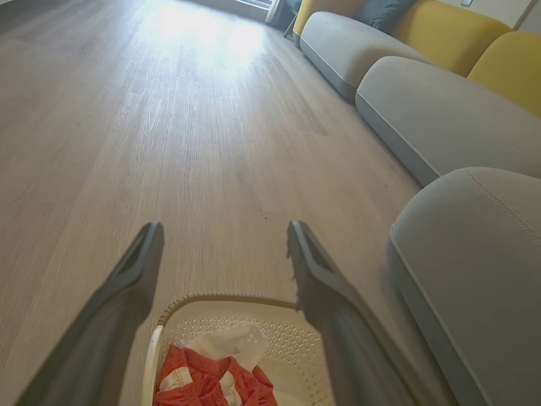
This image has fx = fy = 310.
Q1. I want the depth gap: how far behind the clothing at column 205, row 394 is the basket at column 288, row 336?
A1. 10.7 centimeters.

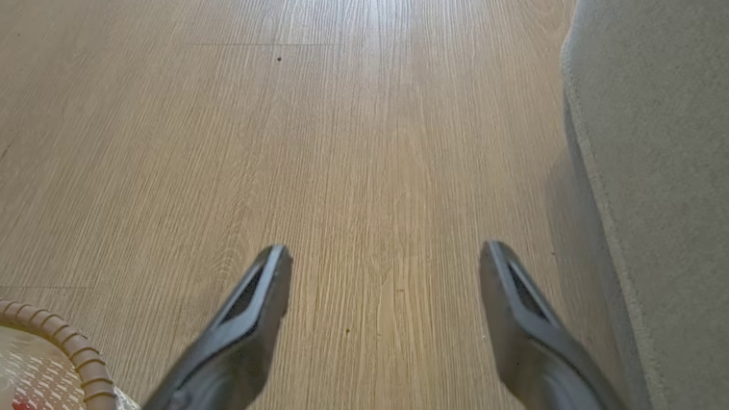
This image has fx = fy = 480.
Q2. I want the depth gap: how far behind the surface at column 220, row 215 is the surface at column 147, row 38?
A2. 14.1 centimeters.

